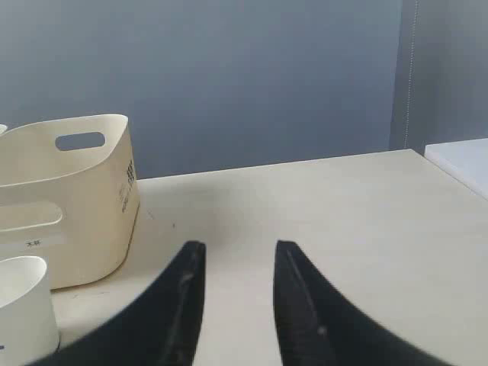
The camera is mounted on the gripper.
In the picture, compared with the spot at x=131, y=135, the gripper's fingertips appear lower.
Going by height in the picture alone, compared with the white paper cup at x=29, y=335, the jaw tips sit higher.
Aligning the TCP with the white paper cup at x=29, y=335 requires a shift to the left.
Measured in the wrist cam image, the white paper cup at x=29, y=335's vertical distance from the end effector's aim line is 16.6 centimeters down.
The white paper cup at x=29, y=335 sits 31.1 centimeters from the camera.
